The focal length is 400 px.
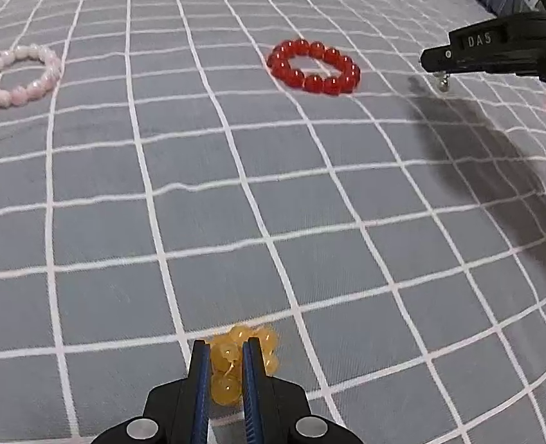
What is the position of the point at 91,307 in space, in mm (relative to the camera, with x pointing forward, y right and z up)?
(144, -73, -34)

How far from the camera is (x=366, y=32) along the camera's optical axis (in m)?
0.373

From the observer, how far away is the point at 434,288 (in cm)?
18.4

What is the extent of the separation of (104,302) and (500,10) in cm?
91.4

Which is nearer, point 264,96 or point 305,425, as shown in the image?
point 305,425

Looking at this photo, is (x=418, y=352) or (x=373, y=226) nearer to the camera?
(x=418, y=352)

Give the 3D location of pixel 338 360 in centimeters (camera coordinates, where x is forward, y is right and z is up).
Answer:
(15.4, 2.8, -5.6)

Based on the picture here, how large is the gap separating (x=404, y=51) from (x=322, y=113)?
0.601 feet

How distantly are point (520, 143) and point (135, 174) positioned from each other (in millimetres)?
318

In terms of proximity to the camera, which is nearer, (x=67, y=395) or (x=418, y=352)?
(x=67, y=395)

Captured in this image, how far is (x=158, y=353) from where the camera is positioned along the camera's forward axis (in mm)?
141

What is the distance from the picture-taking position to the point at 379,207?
0.687ft

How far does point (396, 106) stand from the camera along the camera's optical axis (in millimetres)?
277

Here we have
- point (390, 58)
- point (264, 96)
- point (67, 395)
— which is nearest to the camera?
point (67, 395)

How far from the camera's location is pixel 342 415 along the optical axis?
140 mm

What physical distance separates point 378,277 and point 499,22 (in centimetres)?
15.4

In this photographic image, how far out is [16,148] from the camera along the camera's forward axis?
185 mm

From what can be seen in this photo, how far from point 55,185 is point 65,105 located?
6.9 cm

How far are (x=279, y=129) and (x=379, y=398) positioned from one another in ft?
0.510

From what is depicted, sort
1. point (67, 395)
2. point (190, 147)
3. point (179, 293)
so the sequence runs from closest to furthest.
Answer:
point (67, 395), point (179, 293), point (190, 147)

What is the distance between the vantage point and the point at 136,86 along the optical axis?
0.777 feet

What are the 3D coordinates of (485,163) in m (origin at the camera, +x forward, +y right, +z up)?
(0.263, 0.159, 0.047)

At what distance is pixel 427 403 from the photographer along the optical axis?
14.6cm
